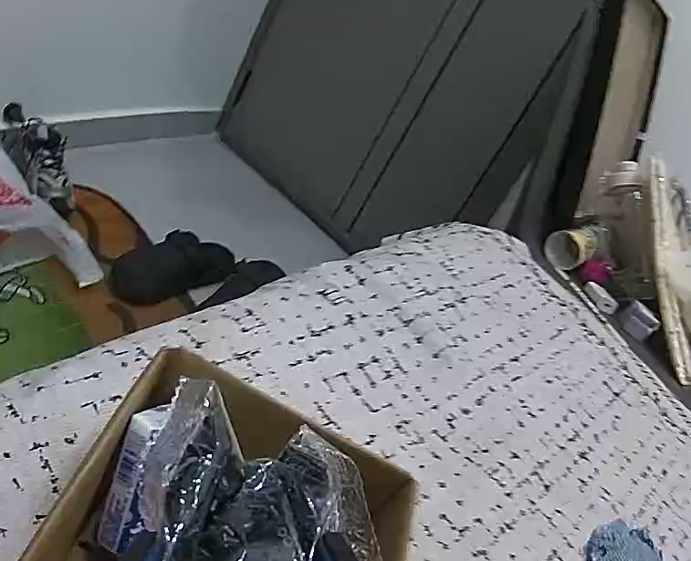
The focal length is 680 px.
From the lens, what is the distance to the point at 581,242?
3.298 feet

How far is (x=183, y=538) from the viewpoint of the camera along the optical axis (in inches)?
5.22

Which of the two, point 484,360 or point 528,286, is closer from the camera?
point 484,360

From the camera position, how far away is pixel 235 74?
1721 mm

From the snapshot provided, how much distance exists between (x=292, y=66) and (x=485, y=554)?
1414 millimetres

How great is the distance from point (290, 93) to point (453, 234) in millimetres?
975

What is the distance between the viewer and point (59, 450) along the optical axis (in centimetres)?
34.7

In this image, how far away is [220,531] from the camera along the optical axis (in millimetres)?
135

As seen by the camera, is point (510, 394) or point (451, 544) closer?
point (451, 544)

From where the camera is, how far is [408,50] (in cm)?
145.3

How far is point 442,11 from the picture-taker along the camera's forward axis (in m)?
1.386

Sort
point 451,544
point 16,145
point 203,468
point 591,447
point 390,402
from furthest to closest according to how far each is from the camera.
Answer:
point 16,145, point 591,447, point 390,402, point 451,544, point 203,468

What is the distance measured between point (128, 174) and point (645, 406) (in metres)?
1.178

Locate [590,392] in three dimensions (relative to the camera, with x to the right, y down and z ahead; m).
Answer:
(0.263, 0.110, 0.686)

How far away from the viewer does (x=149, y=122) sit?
1588 mm

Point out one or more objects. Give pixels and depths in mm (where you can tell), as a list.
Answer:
- grey door (413, 25): 1431 mm
- open cardboard box (395, 491): 344 mm
- white black-flecked cover (477, 363): 625 mm
- blue-and-white packet (128, 486)

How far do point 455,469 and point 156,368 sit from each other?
0.889 ft

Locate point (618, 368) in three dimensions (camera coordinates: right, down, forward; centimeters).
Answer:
(32.9, 9.4, 76.5)
